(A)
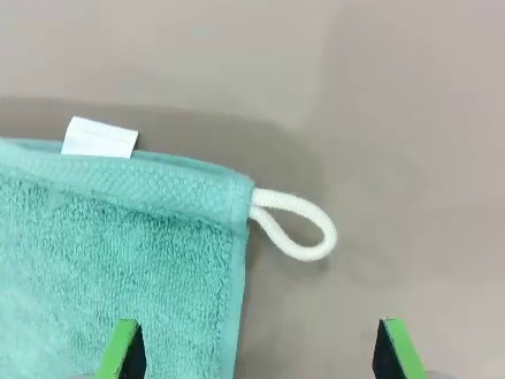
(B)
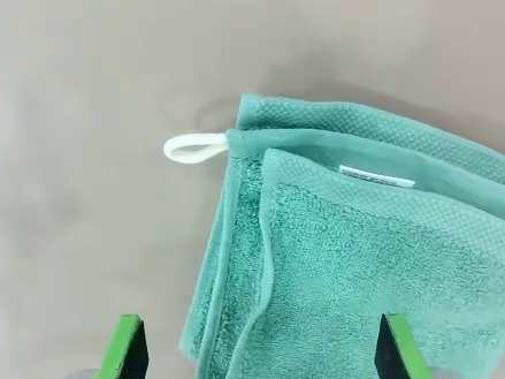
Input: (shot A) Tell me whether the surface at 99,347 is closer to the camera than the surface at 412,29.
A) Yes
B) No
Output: B
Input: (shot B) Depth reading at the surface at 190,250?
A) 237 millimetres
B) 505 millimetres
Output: A
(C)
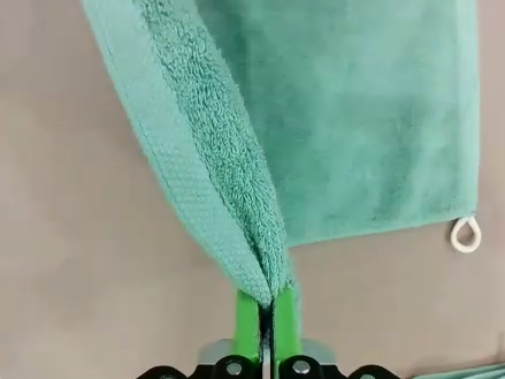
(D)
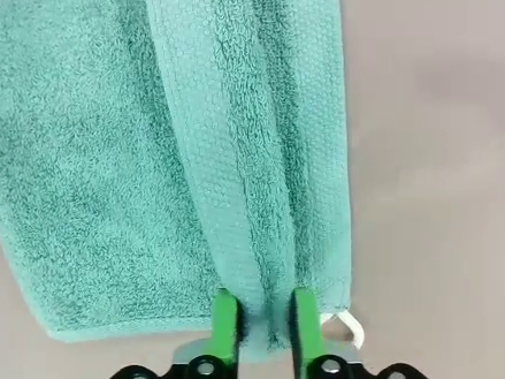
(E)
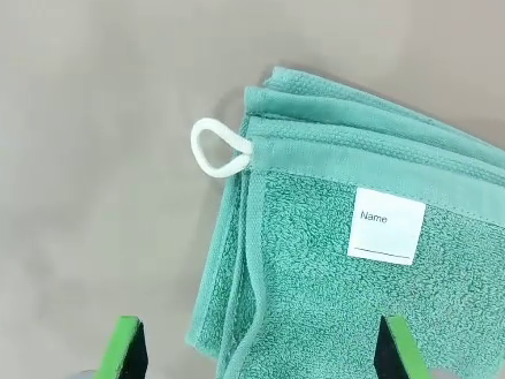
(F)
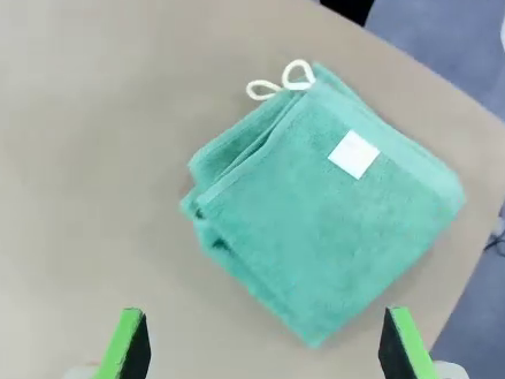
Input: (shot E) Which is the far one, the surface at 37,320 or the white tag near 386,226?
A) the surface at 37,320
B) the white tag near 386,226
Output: A
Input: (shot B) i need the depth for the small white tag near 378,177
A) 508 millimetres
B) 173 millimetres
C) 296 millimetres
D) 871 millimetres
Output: B
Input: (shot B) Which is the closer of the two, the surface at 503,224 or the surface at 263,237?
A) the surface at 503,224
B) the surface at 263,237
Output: A
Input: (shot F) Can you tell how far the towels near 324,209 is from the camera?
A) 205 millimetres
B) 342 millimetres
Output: B
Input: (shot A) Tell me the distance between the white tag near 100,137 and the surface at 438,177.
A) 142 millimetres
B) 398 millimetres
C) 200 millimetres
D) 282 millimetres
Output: A
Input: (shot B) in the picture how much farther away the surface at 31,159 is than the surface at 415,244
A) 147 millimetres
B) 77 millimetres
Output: B
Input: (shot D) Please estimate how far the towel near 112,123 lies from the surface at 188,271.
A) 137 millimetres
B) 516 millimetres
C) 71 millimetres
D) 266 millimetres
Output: C
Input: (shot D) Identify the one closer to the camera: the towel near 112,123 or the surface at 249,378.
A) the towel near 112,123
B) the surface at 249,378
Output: A
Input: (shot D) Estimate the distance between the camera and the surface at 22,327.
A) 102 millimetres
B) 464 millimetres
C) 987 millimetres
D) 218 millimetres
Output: D
